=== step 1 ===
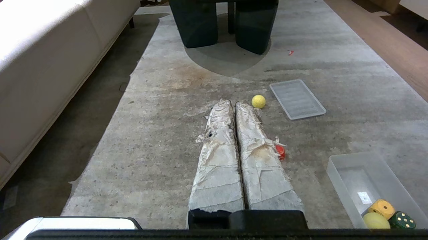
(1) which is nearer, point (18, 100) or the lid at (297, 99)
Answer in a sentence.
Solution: Checking point (18, 100) against the lid at (297, 99), the one with less depth is point (18, 100).
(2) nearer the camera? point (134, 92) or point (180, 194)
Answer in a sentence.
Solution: Comparing point (134, 92) and point (180, 194), the smaller distance from the camera belongs to point (180, 194).
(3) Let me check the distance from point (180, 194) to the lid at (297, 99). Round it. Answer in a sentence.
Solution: The segment joining point (180, 194) and the lid at (297, 99) has a length of 71 cm.
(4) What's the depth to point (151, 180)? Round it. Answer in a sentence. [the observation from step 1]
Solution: The camera sees point (151, 180) at a depth of 81 cm.
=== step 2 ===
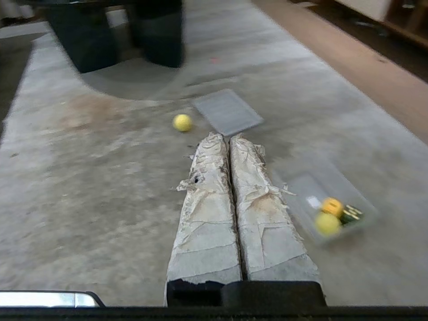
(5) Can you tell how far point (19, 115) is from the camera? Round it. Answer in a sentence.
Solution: Along the camera's viewing axis, point (19, 115) is 123 cm out.
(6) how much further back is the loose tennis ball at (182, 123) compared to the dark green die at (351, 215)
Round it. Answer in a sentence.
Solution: The depth offset of the loose tennis ball at (182, 123) relative to the dark green die at (351, 215) is 30 cm.
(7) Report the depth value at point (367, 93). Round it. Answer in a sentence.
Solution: The distance from the camera to point (367, 93) is 127 cm.
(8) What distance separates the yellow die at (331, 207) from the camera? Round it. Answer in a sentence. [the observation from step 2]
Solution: The yellow die at (331, 207) is at a depth of 80 cm.
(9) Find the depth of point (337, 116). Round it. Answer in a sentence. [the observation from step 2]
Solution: In camera coordinates, point (337, 116) has a depth of 115 cm.
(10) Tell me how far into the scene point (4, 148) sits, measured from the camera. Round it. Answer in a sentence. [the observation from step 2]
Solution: The distance from the camera to point (4, 148) is 108 cm.
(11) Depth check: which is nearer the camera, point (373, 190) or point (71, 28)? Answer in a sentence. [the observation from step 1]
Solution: In the comparison between point (373, 190) and point (71, 28), the closer to the camera is point (373, 190).
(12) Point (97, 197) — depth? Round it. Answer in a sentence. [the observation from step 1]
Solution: Looking through the camera, point (97, 197) is about 78 cm away.
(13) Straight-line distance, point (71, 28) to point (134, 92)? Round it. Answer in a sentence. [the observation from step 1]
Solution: A string stretched from point (71, 28) to point (134, 92) would measure 40 cm.
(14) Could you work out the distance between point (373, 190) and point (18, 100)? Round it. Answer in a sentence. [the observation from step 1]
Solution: The estimated distance from point (18, 100) to point (373, 190) is 123 cm.
